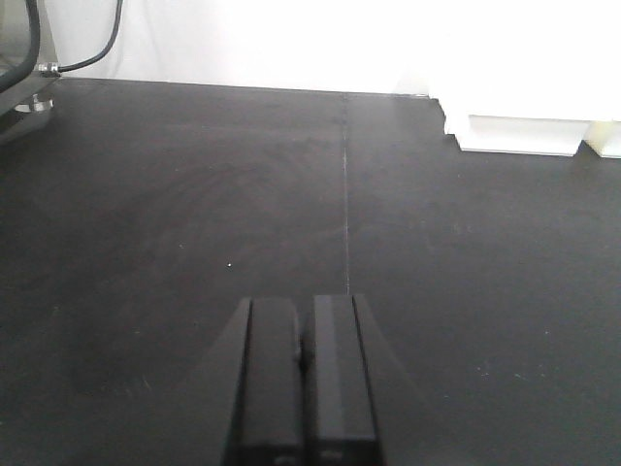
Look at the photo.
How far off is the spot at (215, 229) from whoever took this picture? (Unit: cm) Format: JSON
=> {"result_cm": 41.7}
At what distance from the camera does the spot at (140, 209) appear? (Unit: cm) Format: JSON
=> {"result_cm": 44.2}
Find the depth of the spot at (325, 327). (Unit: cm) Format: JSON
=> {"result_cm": 9.7}
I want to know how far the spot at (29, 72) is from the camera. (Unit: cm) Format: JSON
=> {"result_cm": 59.9}
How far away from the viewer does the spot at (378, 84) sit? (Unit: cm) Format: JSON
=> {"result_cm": 74.8}
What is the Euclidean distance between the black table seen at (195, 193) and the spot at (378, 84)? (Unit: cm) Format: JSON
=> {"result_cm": 40.1}
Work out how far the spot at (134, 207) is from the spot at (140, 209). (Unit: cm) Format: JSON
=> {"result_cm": 0.6}
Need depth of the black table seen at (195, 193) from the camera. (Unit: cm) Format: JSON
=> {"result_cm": 46.8}
